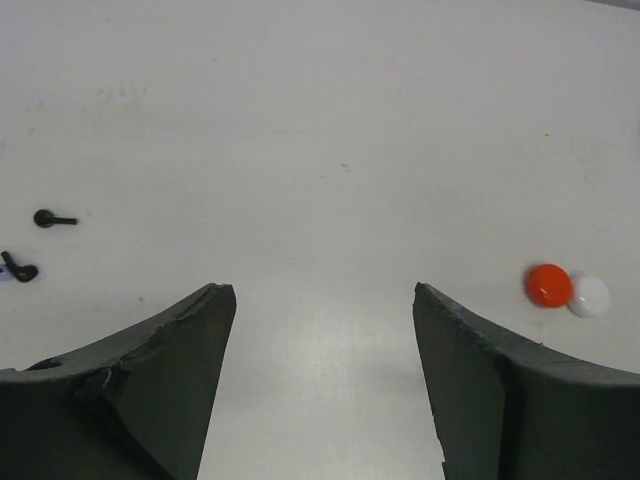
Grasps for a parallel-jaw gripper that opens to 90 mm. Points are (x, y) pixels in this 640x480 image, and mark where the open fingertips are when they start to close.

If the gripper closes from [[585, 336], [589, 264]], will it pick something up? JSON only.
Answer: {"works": true}

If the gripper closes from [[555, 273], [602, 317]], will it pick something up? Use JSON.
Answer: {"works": false, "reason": "finger_hits_object"}

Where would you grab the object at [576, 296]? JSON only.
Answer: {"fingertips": [[571, 333], [575, 257]]}

